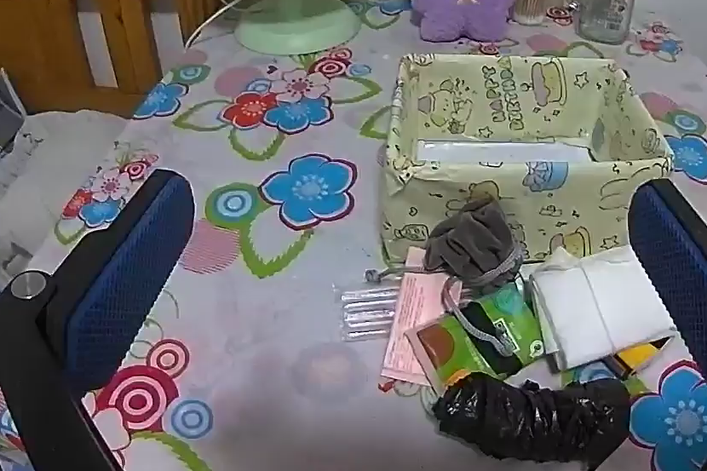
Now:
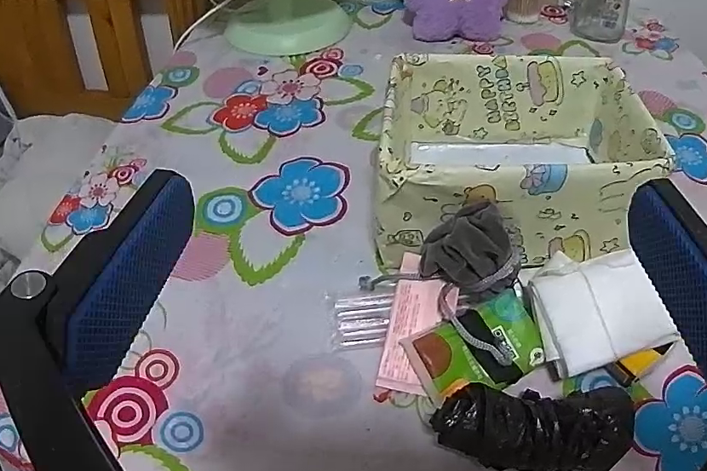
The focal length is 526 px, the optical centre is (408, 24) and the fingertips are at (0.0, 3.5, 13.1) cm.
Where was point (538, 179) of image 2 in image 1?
[540, 176]
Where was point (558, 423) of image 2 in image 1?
[556, 413]
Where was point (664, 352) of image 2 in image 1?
[661, 346]
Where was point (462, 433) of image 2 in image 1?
[463, 422]
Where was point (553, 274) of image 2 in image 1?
[554, 269]
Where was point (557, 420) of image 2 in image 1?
[555, 410]
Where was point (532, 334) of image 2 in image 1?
[533, 327]
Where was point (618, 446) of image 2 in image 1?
[614, 437]
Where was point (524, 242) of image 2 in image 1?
[526, 238]
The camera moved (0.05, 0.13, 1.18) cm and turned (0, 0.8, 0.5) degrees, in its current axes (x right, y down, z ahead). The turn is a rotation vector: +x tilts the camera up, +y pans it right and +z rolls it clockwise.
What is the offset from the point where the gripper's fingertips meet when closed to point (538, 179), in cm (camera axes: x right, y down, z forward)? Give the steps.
In image 1: (540, 176)
Lens distortion: small
Corrected for the turn = (540, 176) rotated by (0, -0.8, -0.5) degrees = (534, 174)
Disparity in y = 174 - 179 = -5 px, too small to triangulate
Estimated depth ≈ 29.9 cm
Right of the camera ≈ 7.8 cm
Down from the camera ≈ 9.3 cm
Offset = (right, down, depth) - fingertips = (7.8, 9.3, 29.9) - (0.0, 3.5, 13.1) = (7.8, 5.8, 16.8) cm
Between the fingers? no
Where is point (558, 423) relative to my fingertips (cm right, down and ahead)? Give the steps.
In image 1: (556, 413)
Lens distortion: too large to triangulate
Estimated depth ≈ 20.0 cm
Right of the camera ≈ 7.6 cm
Down from the camera ≈ 20.1 cm
Offset = (right, down, depth) - fingertips = (7.6, 20.1, 20.0) - (0.0, 3.5, 13.1) = (7.6, 16.6, 6.9) cm
Between the fingers? no
